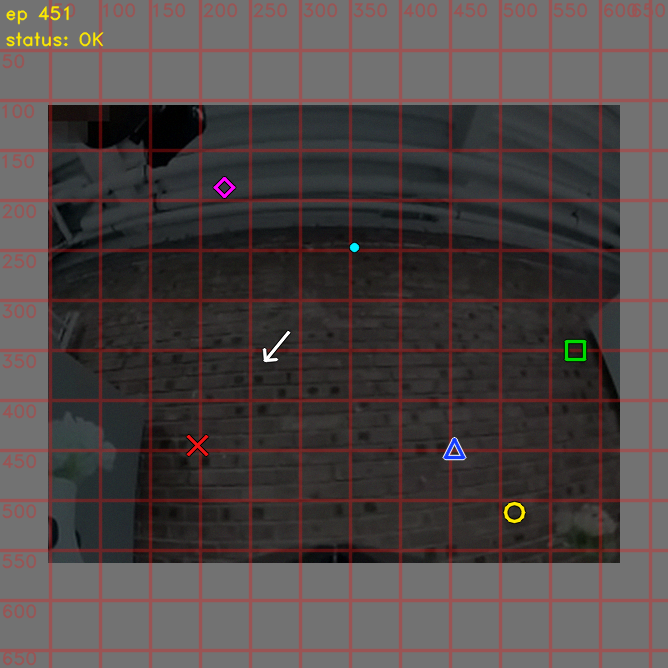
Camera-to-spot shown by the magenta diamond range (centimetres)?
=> Around 128.8cm
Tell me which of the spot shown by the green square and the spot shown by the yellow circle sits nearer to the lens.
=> The spot shown by the yellow circle
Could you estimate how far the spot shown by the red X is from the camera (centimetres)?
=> Around 83.3cm
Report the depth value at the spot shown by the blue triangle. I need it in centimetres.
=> Around 86.4cm
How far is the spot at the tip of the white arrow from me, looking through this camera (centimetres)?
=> Around 103.8cm
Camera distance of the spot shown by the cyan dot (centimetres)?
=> Around 146.3cm
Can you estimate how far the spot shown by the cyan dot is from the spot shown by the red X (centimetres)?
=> Around 119.5cm
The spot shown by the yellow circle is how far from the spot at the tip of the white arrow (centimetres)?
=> Around 108.9cm
